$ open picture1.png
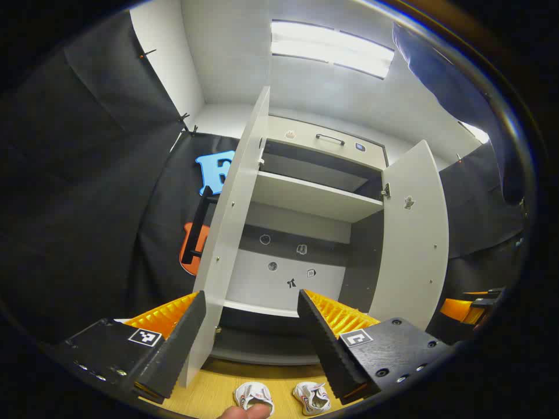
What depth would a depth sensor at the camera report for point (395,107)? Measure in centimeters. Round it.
Approximately 199 cm
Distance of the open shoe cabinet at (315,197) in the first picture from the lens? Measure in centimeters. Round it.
Approximately 68 cm
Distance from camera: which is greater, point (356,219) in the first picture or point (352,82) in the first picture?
Point (352,82) in the first picture
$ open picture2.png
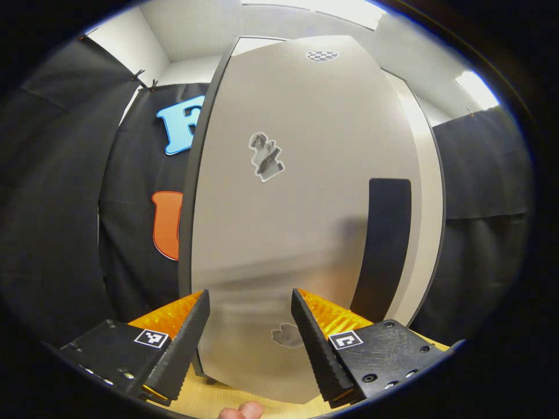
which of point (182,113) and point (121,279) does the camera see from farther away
Point (182,113)
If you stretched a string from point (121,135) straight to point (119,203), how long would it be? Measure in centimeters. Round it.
Approximately 39 cm
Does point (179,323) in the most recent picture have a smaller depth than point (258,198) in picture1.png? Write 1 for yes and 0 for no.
1
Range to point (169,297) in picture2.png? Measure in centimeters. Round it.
Approximately 56 cm
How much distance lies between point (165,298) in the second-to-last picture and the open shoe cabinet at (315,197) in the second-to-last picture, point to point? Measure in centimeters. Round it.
Approximately 85 cm
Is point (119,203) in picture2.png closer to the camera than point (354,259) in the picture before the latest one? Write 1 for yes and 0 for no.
1
